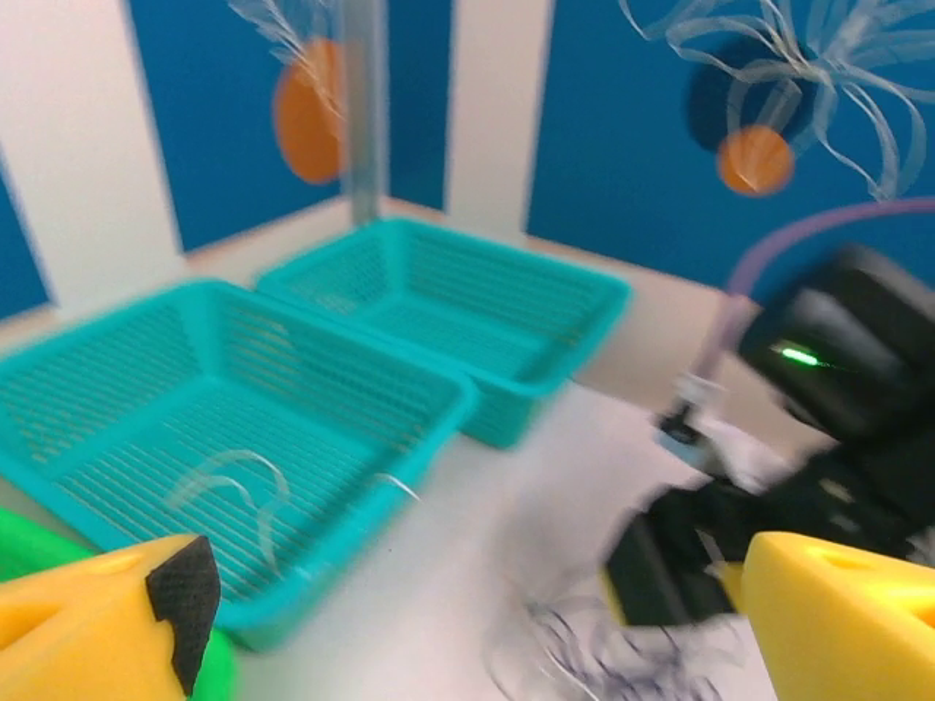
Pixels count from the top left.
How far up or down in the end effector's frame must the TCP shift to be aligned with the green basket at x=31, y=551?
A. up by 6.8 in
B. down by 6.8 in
B.
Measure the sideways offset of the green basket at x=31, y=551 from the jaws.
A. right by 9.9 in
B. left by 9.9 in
B.
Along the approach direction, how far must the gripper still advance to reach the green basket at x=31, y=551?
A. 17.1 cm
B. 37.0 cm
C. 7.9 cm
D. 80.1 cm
A.
